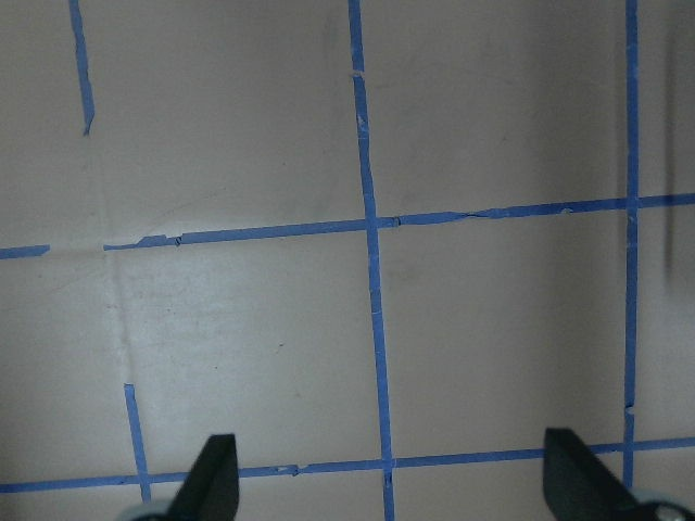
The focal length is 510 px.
**How far is it from the point at (436,34) over to the point at (421,377), in m? Answer in JSON.**
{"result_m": 0.315}

**Quick check: how far is the point at (645,70) from the point at (421,90), in m? Answer in JSON.**
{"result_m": 0.198}

**What's the z-distance of the point at (645,70) from the camera, in m? Answer in JSON.**
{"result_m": 0.443}

**I need the actual distance from the point at (459,74) to the point at (105,269), not the on-screen one. Measure in m. Answer in JSON.**
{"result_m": 0.371}

**For this image, determine the depth of the point at (459,74). Measure in m. Answer in JSON.**
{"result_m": 0.445}

**What depth would a depth sensor at the camera report for the point at (421,90), in m? Answer in JSON.**
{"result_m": 0.448}

